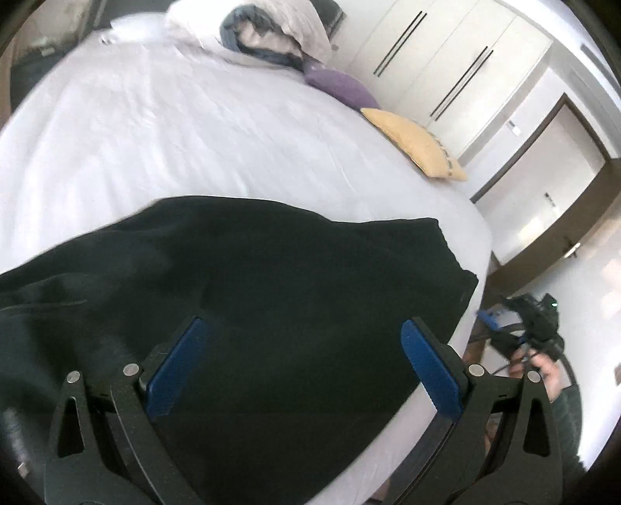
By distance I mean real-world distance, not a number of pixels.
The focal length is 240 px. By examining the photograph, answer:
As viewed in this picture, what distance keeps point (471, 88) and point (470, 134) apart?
0.466 metres

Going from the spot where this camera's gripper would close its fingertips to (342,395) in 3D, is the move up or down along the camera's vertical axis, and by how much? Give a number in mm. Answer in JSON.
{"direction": "down", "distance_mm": 101}

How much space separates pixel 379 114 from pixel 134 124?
0.884 m

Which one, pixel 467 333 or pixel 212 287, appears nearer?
pixel 212 287

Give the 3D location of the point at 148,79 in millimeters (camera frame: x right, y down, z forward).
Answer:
(-456, -491, 418)

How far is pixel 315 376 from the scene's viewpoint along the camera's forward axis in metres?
0.197

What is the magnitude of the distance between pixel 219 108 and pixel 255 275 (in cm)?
44.6

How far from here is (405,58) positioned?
161.5 centimetres

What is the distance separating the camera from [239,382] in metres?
0.168

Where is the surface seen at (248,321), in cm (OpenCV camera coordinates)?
(-5.6, 6.3, 20.7)

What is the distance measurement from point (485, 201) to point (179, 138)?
98.36 inches

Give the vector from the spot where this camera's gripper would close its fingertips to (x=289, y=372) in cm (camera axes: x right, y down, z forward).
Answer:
(-1.8, 7.0, 5.9)

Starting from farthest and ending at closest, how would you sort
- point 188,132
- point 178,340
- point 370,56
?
point 370,56, point 188,132, point 178,340

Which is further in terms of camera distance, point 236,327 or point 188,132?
point 188,132

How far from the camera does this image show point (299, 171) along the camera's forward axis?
0.433 meters

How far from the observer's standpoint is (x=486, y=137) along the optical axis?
1.584m

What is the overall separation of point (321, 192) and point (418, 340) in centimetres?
36.5

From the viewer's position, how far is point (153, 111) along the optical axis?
349mm

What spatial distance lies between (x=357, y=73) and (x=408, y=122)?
1781mm

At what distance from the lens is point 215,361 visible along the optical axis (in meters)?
0.171

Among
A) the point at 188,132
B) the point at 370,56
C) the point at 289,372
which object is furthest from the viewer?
the point at 370,56

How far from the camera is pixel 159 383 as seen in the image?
5.7 cm

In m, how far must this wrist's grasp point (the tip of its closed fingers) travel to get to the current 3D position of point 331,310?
0.125

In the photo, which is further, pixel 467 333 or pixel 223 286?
pixel 467 333

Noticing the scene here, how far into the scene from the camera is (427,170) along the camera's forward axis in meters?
0.779

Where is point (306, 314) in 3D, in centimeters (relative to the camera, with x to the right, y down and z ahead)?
(-0.4, 6.2, 23.7)

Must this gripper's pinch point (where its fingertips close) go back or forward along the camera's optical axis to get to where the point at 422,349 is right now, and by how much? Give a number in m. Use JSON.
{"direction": "back", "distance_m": 0.043}
